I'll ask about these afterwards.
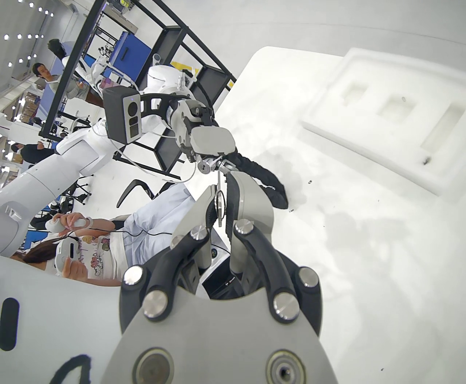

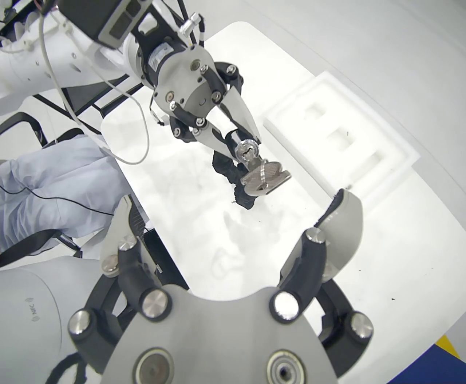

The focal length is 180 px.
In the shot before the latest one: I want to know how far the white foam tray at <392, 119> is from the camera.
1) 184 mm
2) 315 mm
2
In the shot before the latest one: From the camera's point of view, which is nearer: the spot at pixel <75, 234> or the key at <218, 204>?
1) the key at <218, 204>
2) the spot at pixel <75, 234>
1
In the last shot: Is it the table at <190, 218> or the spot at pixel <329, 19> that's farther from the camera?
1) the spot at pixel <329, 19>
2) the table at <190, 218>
1
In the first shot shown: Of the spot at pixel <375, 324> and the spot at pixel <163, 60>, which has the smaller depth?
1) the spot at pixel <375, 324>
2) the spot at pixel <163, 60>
1
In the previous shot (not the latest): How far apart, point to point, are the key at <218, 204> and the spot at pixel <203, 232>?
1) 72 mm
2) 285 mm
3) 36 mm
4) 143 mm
3
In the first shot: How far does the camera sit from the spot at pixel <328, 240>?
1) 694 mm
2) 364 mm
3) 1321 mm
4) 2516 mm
2
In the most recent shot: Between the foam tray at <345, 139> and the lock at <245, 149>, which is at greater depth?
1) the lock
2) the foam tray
2
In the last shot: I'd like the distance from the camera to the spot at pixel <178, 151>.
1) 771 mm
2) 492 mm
2
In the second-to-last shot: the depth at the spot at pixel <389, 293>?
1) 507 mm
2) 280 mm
2
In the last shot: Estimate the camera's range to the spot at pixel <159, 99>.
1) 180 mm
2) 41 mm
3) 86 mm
1
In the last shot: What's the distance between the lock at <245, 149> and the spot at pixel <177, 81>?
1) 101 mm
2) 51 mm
1
